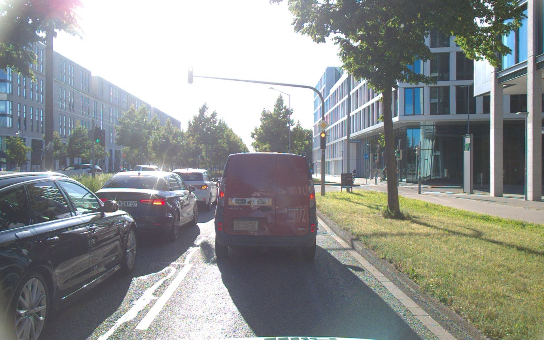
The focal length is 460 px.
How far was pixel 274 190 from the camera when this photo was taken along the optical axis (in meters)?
7.49

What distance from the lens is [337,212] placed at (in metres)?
14.6

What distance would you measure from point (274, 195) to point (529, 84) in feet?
75.8

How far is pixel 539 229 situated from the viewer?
41.7 ft

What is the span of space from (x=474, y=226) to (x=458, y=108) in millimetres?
40421

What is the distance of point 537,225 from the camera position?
43.8 ft

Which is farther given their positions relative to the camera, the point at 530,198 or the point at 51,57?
the point at 530,198

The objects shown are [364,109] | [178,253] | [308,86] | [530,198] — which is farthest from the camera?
[364,109]

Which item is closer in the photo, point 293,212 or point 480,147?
point 293,212

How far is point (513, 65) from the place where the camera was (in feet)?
88.8

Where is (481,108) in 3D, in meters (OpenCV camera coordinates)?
(21.49, -5.91, 47.90)

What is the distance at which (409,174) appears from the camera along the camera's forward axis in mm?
54170

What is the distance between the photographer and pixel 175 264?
7.14m

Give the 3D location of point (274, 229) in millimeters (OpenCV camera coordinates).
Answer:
(-30, 963, 7442)

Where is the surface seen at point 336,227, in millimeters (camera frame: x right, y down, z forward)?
(1550, 1488, 11863)

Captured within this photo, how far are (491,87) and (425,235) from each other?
2324 cm

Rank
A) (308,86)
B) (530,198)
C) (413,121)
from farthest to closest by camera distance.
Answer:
1. (413,121)
2. (530,198)
3. (308,86)

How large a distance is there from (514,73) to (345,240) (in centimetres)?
2222

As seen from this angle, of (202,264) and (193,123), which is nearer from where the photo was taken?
(202,264)

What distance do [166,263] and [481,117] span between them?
47.2 metres

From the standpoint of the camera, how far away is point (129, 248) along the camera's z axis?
6.46 meters

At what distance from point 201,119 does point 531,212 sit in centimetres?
5466

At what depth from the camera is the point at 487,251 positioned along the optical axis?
26.8 ft
